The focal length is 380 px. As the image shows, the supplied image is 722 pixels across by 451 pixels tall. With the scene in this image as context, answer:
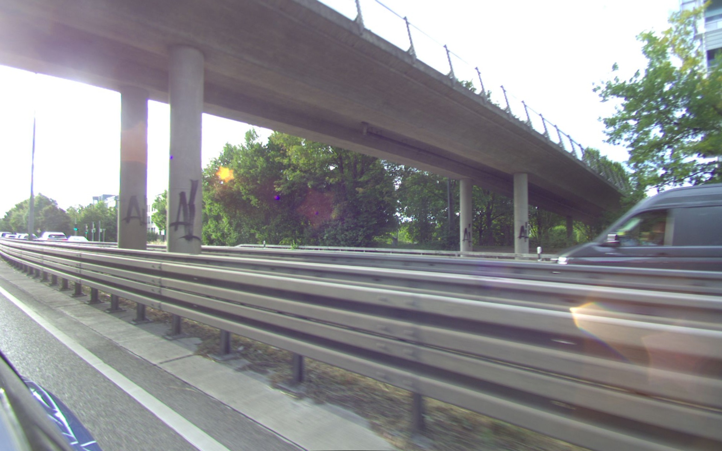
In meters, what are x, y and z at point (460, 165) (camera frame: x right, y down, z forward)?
(4.88, -2.63, 17.36)

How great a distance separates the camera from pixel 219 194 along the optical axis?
111 ft

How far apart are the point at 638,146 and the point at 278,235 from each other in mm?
24452

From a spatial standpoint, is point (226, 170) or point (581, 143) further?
point (226, 170)

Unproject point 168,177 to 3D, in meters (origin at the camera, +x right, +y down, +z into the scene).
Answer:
(-3.36, -0.81, 6.75)

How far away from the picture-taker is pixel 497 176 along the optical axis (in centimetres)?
1969

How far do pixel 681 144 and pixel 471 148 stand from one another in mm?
12002

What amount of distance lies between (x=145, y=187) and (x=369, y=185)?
1466cm

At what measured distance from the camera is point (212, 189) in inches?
1378

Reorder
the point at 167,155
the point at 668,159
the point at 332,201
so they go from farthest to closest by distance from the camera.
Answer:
the point at 332,201
the point at 668,159
the point at 167,155

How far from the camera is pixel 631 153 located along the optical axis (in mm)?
20905

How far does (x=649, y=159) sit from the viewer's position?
734 inches

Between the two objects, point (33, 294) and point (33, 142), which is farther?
point (33, 142)

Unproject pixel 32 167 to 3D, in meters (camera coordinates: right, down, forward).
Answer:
(-16.11, -2.76, 18.74)

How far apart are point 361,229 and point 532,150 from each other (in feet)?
38.6

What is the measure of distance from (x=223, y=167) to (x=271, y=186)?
9.71 metres

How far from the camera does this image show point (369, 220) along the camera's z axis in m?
24.7

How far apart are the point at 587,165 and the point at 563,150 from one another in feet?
11.7

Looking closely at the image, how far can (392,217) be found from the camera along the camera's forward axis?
3825 cm

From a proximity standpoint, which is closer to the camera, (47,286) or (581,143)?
(47,286)

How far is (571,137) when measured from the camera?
18.0 meters

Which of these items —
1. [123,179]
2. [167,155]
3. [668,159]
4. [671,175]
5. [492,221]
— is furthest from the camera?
[492,221]

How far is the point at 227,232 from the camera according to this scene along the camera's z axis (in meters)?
36.9
